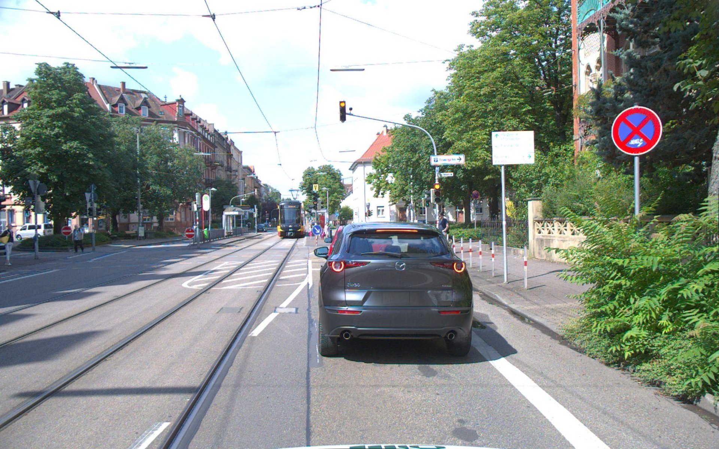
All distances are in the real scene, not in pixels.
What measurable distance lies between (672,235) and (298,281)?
35.7 ft

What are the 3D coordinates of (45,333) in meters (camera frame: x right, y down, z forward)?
(-4.75, 1.59, 8.96)

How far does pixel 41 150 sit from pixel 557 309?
42.2m

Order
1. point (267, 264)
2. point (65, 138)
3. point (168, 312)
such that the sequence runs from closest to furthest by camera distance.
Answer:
1. point (168, 312)
2. point (267, 264)
3. point (65, 138)

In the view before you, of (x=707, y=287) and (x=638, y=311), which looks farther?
(x=638, y=311)

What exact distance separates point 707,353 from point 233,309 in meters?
7.53

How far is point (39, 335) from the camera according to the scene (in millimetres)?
8720

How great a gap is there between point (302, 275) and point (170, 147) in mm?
59357

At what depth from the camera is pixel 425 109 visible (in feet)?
147

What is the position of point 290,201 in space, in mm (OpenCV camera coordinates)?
(-7106, -1772, 57508)

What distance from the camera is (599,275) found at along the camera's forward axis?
7122mm

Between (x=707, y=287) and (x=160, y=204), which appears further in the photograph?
(x=160, y=204)

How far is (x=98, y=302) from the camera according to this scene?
12317 millimetres

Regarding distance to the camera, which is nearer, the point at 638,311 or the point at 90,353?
the point at 638,311

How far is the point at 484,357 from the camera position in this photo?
6658mm

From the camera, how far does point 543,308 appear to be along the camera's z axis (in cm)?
1097

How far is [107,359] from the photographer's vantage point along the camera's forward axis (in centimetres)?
699

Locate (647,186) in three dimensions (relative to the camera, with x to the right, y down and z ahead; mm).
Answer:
(7123, -824, 15259)

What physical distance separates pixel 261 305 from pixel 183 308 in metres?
1.50

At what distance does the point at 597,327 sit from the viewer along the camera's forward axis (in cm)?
656

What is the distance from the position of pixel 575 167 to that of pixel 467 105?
12825 mm

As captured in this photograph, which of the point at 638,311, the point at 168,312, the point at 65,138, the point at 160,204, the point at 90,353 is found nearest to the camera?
the point at 638,311

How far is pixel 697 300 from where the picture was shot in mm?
5968
